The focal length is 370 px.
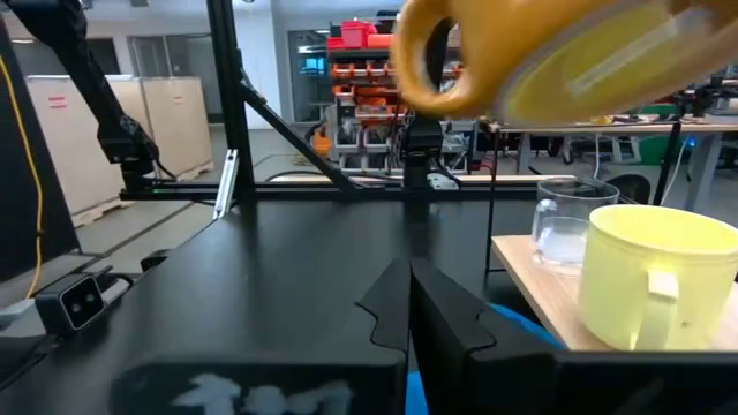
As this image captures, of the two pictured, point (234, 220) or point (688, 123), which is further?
point (688, 123)

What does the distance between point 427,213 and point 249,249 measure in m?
0.32

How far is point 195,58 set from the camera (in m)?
4.14

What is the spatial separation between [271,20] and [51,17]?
4.23 meters

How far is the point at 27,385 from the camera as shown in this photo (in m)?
0.32

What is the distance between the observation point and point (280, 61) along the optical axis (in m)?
4.47

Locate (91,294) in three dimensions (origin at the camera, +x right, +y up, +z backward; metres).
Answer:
(-0.300, -0.092, -0.396)

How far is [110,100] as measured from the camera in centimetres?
71.4

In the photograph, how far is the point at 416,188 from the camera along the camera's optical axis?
2.515 ft

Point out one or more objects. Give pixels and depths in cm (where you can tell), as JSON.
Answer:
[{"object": "yellow mug", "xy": [646, 277], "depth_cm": 23.0}, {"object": "shelf", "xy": [536, 283], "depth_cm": 36.5}, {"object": "small clear cup", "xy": [564, 231]}]

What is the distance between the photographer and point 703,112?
92.57 inches

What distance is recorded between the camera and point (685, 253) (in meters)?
0.22

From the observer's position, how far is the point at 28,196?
7.234 feet

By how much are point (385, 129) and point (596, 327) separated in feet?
7.58

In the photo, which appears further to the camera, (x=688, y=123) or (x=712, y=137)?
(x=712, y=137)

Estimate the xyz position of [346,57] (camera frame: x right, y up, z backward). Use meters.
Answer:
(-0.160, 0.988, -2.424)

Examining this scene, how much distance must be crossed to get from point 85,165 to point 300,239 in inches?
119.38

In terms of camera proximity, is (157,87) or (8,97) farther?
(157,87)
